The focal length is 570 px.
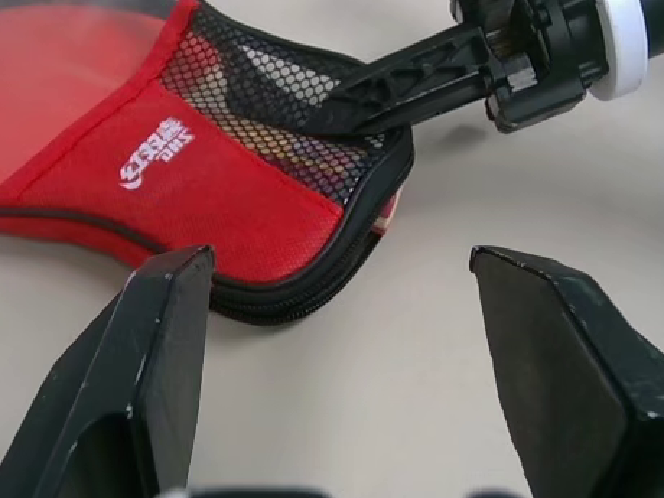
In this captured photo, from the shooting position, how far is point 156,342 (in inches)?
2.64

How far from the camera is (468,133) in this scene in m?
0.270

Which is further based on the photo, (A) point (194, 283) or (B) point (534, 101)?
(B) point (534, 101)

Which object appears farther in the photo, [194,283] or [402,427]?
[402,427]

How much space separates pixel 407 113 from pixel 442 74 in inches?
0.71

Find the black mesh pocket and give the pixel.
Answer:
(270, 106)

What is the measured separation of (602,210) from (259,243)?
0.152 metres

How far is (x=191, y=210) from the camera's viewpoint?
0.648 ft

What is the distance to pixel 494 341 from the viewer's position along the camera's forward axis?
0.099 meters

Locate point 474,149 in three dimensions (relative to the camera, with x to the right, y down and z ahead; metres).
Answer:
(0.065, -0.046, 0.264)

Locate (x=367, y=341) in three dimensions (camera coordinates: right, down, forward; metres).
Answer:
(0.012, 0.032, 0.202)

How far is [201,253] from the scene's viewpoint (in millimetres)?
102

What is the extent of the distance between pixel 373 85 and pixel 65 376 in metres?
0.164

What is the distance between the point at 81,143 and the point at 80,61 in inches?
2.60

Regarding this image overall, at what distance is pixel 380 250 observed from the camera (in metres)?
0.228

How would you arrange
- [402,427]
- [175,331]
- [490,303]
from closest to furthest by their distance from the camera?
1. [175,331]
2. [490,303]
3. [402,427]

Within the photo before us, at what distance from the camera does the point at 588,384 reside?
0.069m

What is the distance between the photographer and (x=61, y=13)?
0.267 m
